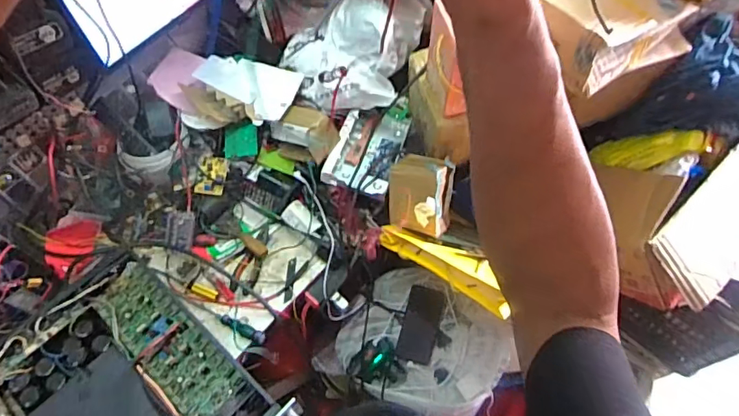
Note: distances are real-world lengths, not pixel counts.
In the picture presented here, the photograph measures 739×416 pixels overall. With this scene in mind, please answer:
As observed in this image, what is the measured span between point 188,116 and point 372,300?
554mm

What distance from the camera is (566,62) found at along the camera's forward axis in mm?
867

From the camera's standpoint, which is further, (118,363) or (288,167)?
(288,167)

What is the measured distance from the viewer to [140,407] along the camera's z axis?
0.808 m

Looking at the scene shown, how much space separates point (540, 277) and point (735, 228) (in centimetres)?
88.0

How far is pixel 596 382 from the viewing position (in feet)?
1.145

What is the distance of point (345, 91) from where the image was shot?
1.068 meters

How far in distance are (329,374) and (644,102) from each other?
36.28 inches

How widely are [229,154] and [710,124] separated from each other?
1.001 meters

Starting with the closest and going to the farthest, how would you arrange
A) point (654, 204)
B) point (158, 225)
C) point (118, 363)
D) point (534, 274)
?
point (534, 274) → point (118, 363) → point (654, 204) → point (158, 225)

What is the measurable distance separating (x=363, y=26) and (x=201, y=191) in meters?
0.484

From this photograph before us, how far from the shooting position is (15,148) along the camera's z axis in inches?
38.22

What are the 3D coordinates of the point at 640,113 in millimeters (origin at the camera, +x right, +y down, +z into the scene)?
(556, -195, 1050)

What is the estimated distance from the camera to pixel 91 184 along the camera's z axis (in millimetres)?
1102

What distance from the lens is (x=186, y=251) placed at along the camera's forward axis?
106.8 centimetres

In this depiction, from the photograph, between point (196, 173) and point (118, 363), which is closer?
point (118, 363)

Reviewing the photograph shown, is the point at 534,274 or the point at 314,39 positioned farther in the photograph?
the point at 314,39

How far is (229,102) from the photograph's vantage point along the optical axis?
3.439ft

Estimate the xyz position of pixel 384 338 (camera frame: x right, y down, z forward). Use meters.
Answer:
(0.032, 0.286, 1.120)

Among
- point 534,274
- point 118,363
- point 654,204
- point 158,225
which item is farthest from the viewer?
point 158,225

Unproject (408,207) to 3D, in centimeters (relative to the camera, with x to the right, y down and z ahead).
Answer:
(7.7, -0.2, 100.9)

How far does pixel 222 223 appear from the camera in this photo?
1.129 m

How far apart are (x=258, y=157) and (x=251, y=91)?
0.146 metres
